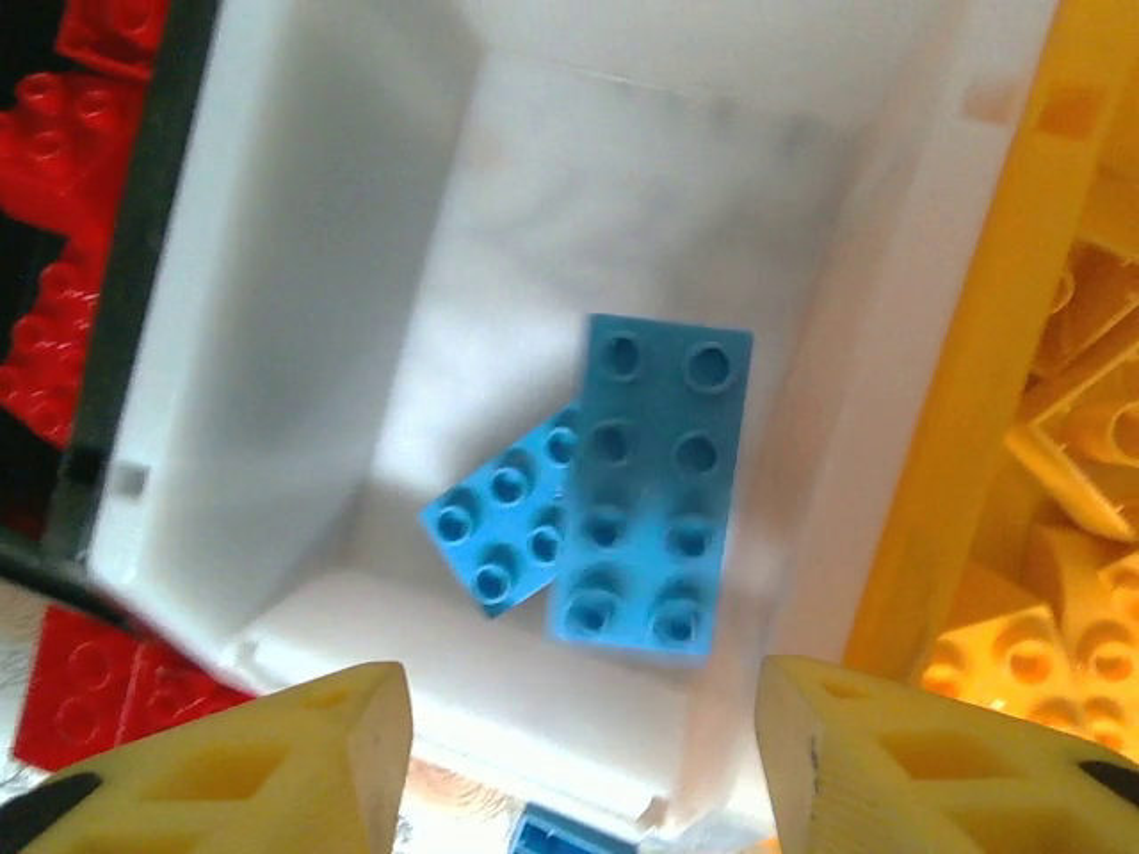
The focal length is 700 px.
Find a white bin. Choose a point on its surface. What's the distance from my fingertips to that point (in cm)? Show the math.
Where the fingertips would meet: at (583, 691), depth ≈ 9.3 cm
White bin: at (424, 182), depth ≈ 17.1 cm
Ahead = object depth - fingertip depth = 17.1 - 9.3 = 7.8 cm
Right of the fingertips ≈ -3.8 cm
Down from the fingertips ≈ -9.6 cm
Distance = sqrt(ahead^2 + right^2 + down^2) = sqrt(7.8^2 + (-3.8)^2 + (-9.6)^2) = 12.9 cm
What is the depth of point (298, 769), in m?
0.064
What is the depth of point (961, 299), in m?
0.093
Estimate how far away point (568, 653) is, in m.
0.172
